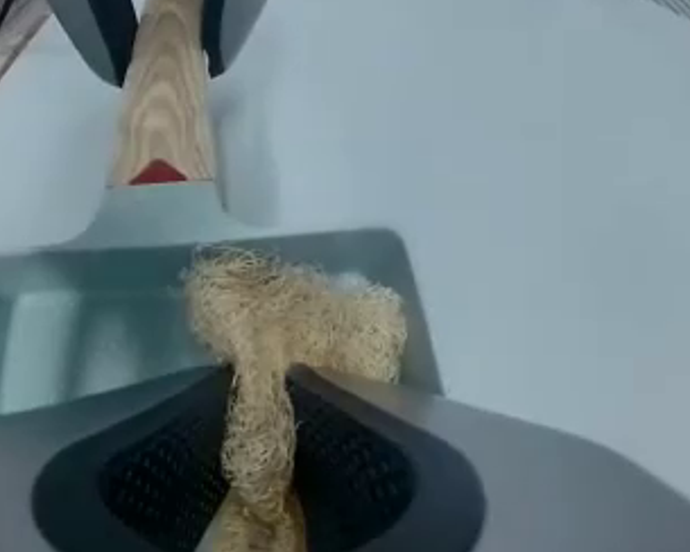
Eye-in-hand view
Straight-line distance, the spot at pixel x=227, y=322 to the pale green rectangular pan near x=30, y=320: 3.3 inches.
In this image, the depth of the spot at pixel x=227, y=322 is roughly 4.4 inches.
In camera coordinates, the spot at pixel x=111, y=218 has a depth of 3.6 inches.
